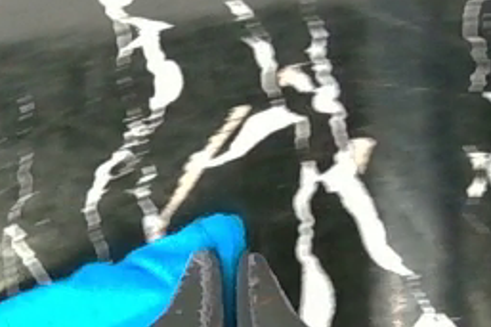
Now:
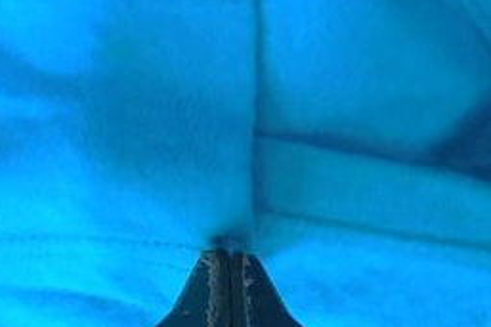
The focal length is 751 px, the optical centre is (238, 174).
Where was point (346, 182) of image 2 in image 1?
out of view
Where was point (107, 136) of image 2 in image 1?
out of view
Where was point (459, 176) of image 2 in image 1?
out of view
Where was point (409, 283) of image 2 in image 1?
out of view
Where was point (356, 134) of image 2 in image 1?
out of view
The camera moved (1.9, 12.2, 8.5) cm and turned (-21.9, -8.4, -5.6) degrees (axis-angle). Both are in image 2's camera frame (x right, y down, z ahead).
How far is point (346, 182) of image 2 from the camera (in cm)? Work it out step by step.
In image 1: out of view, so can't triangulate
Depth by eye ~ 14.7 cm
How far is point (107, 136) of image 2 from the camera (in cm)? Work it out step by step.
In image 1: out of view, so can't triangulate
Depth by eye ~ 14.5 cm
